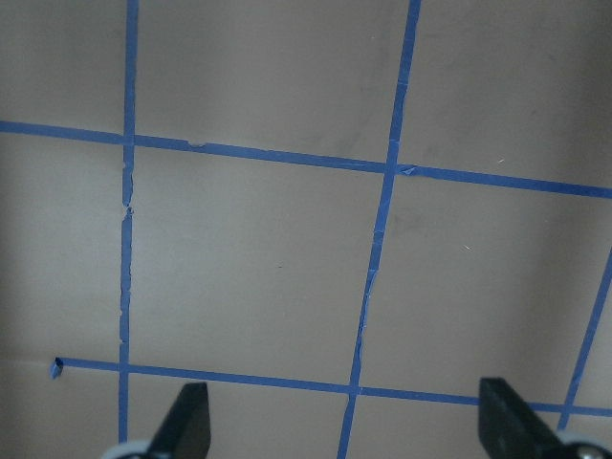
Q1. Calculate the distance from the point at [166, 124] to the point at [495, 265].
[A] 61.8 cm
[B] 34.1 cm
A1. B

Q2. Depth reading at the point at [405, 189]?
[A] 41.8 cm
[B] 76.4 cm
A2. A

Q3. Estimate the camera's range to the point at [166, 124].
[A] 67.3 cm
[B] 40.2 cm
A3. B

